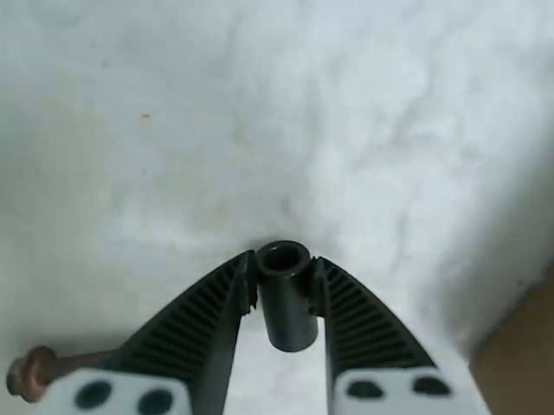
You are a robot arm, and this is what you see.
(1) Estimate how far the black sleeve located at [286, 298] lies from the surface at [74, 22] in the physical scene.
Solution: about 3.9 in
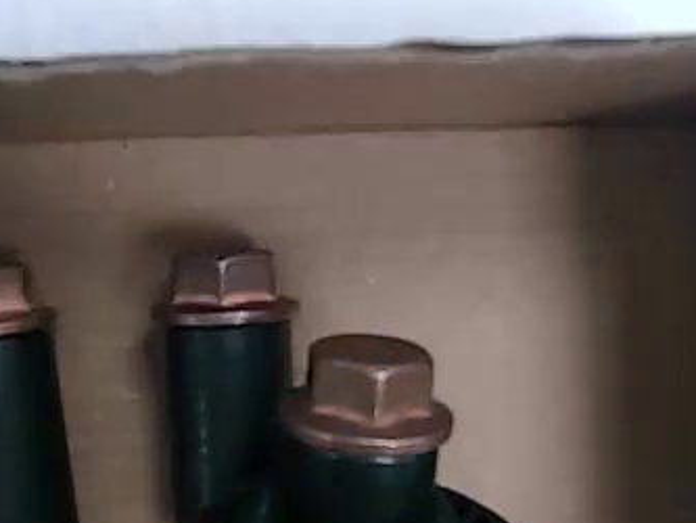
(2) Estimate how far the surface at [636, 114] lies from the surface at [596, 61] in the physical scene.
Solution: about 1.3 in
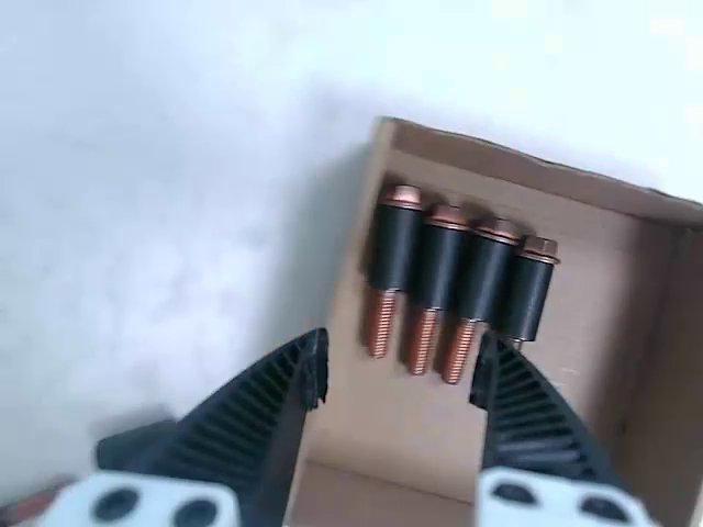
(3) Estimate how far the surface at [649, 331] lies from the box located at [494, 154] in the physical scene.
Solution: about 4.7 in
